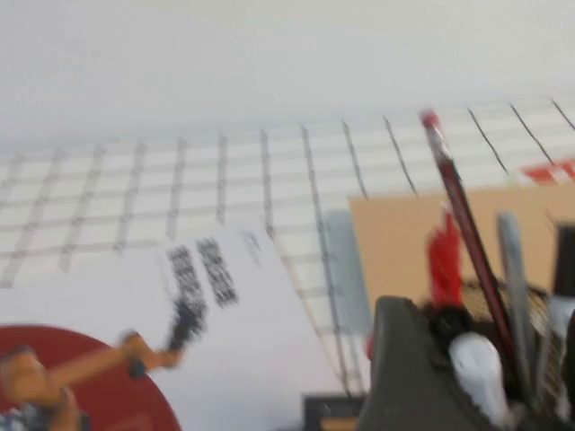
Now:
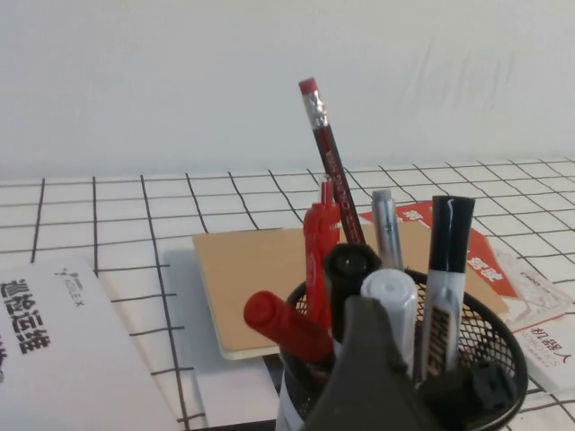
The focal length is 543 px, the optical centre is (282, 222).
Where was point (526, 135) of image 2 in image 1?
out of view
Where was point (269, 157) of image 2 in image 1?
[427, 101]
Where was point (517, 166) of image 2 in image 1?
out of view
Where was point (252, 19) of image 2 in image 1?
out of view
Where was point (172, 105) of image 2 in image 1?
[329, 63]
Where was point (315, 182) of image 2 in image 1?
[477, 124]
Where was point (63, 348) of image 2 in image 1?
[247, 303]
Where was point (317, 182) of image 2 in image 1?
[479, 123]
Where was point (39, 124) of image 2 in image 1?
[215, 93]
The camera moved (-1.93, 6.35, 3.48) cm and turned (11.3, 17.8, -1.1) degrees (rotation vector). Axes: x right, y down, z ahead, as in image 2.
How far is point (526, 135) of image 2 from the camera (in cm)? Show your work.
In image 1: out of view, so can't triangulate
Depth ≈ 70.9 cm
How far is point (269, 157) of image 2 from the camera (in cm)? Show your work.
In image 1: (427, 101)
Lens distortion: small
Corrected for the turn = (427, 101) rotated by (-11.3, -17.8, 1.1) degrees = (254, 214)
Parallax in y = 214 - 157 = 57 px
Pixels from centre = 214 - 222 = -8 px
Depth = (focal length * move down - pixels from centre * move ahead) / parallax = (543 * 6.35 - (-8) * 3.48) / 57 = (3448.05 - (-27.84)) / 57 = 3475.89 / 57 = 61.0 cm
